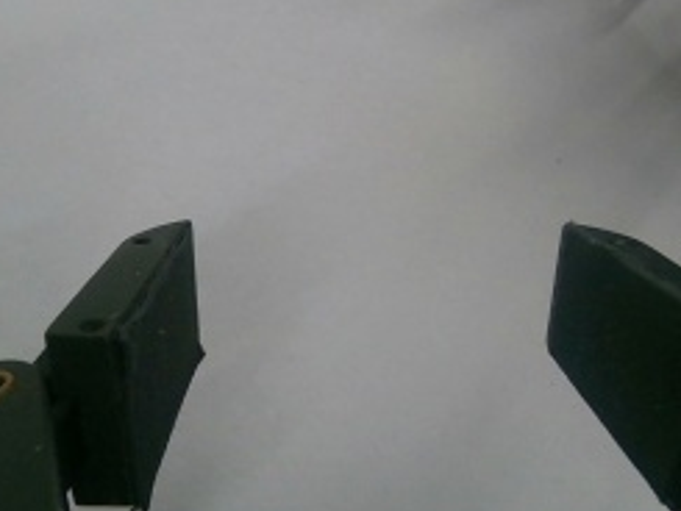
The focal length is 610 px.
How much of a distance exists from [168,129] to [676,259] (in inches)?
8.19

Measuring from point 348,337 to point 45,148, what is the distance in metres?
0.10

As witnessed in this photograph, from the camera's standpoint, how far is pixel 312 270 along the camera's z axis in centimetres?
18.3

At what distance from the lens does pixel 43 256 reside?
15.2cm

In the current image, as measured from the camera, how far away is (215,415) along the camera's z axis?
153mm

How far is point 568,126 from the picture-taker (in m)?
0.26

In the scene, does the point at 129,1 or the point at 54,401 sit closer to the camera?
the point at 54,401

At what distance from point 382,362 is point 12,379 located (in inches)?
4.80

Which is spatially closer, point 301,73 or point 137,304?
point 137,304

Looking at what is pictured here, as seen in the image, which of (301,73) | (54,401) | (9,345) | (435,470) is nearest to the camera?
(54,401)

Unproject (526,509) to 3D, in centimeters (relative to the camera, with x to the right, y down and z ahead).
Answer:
(5.4, 7.4, 17.7)

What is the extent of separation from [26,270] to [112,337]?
9.6 cm

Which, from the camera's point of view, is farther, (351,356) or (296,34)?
(296,34)

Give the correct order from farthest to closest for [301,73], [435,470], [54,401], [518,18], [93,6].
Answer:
[518,18]
[301,73]
[93,6]
[435,470]
[54,401]

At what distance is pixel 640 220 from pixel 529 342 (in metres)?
0.09

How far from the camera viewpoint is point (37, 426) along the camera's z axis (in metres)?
0.06

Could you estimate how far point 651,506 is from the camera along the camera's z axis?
0.20 metres

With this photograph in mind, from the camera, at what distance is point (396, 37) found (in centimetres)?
24.5

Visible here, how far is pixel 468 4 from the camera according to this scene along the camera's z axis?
27.4 cm

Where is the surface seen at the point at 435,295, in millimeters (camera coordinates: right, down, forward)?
(30, 13, 197)

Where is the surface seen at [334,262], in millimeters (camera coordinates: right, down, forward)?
(-2, 2, 187)

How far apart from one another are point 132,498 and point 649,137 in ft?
0.93

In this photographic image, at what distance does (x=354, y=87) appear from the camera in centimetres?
22.3
